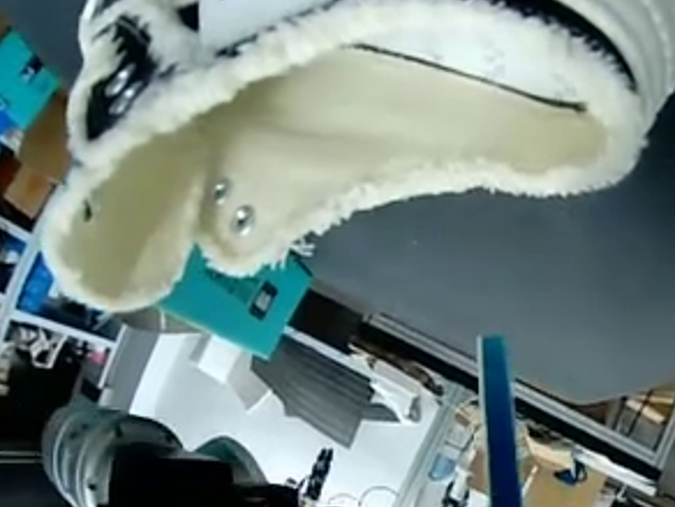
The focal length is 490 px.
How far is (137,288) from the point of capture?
16.2cm

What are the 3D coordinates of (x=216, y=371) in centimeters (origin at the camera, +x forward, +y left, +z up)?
(373.7, 99.3, -85.2)

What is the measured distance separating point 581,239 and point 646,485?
127.7 centimetres

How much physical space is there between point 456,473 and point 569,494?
43.4 centimetres

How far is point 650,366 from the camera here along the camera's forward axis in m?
0.307

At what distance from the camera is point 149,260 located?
16.5 cm

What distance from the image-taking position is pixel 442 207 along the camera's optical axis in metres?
0.295

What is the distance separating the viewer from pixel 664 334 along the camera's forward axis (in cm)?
24.9

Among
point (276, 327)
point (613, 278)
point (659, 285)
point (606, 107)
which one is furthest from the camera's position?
point (276, 327)

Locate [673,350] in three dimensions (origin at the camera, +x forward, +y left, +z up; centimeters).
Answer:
(25.9, -21.8, -5.5)

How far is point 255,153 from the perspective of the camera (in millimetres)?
179

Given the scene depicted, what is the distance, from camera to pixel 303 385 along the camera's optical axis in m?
3.337

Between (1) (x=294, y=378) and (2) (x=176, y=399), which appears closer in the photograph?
(1) (x=294, y=378)

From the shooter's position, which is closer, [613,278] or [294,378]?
[613,278]

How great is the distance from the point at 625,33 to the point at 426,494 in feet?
5.635

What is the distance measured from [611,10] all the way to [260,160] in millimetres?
125

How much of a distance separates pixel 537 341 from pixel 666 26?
390 mm

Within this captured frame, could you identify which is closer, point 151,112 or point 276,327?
point 151,112

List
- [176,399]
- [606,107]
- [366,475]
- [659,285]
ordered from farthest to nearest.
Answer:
[176,399] → [366,475] → [659,285] → [606,107]

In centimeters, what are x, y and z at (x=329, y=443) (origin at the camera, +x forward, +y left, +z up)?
(338.7, 9.6, -135.7)

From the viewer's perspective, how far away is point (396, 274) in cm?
49.8

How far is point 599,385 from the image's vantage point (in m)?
0.431

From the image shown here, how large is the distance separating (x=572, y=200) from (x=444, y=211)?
10.4cm
